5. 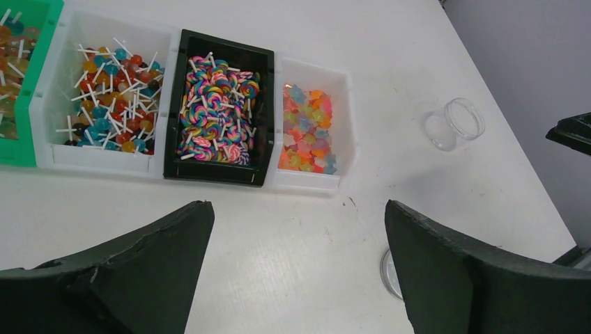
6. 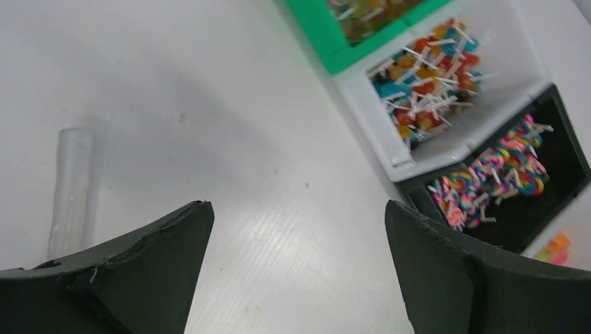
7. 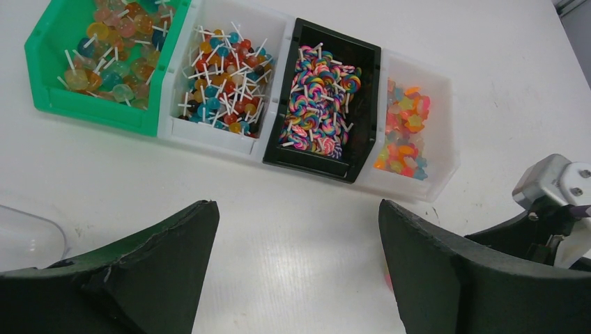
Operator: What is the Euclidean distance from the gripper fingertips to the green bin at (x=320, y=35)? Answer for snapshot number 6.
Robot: Looks like 18.4 cm.
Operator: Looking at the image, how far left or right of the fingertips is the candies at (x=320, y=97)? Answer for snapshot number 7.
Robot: 2.9 cm to the right, roughly.
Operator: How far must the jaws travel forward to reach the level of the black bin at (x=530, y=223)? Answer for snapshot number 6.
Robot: 7.6 cm ahead.
